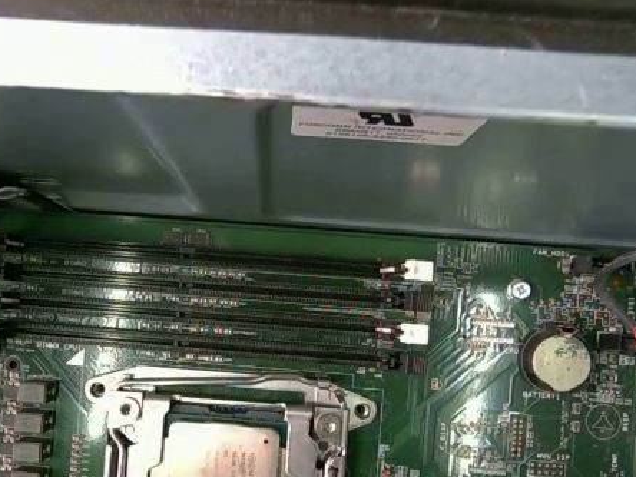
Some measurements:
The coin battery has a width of 2.3 cm.
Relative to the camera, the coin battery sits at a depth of 19.3 cm.
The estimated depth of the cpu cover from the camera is 19.7 cm.
